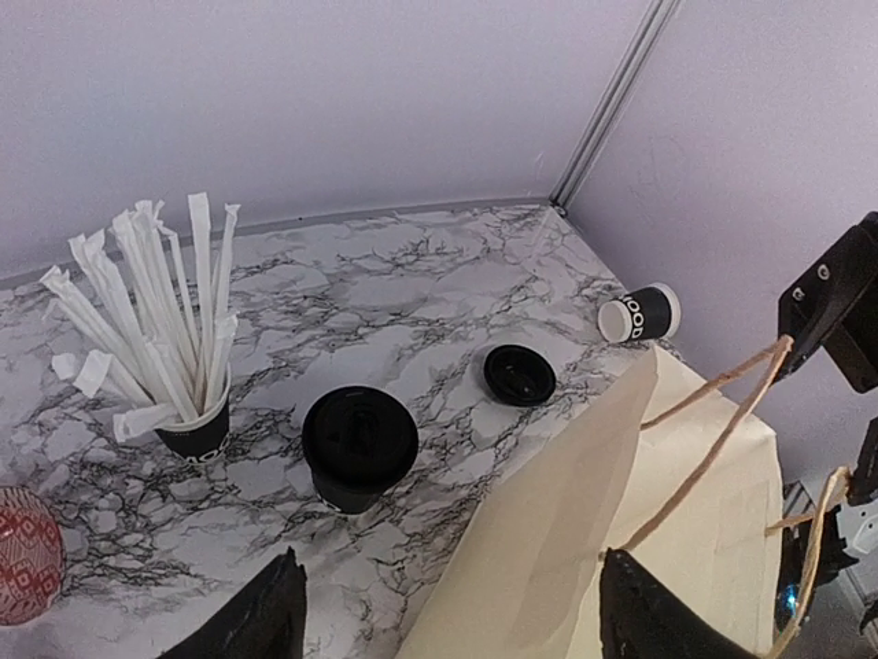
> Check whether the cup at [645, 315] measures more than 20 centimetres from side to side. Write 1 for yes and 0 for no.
0
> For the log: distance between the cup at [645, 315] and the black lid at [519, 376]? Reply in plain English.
Going straight from the cup at [645, 315] to the black lid at [519, 376] covers 23.2 centimetres.
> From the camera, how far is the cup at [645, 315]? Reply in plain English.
Looking through the camera, the cup at [645, 315] is about 63.9 centimetres away.
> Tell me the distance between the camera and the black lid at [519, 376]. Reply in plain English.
The image puts the black lid at [519, 376] at a depth of 56.1 centimetres.
